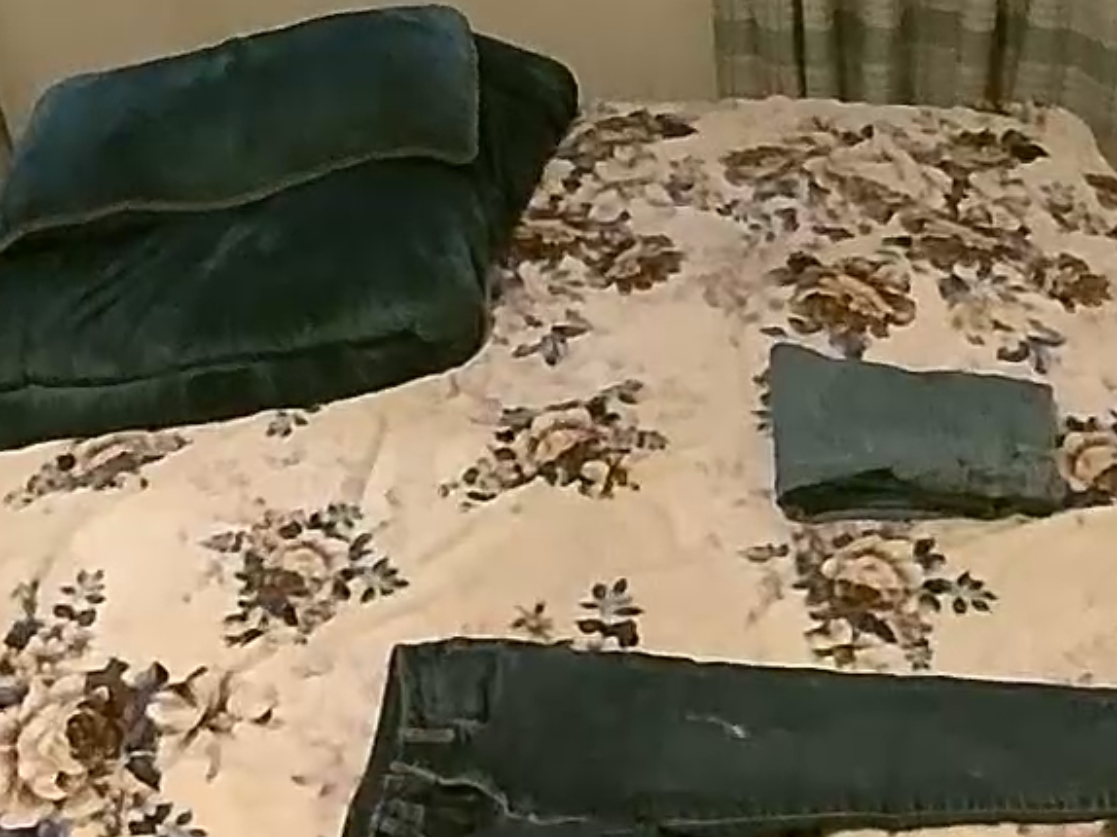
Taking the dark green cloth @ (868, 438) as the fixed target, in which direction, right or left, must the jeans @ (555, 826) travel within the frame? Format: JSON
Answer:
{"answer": "right"}
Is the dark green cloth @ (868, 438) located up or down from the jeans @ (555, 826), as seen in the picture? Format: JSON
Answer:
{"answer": "up"}
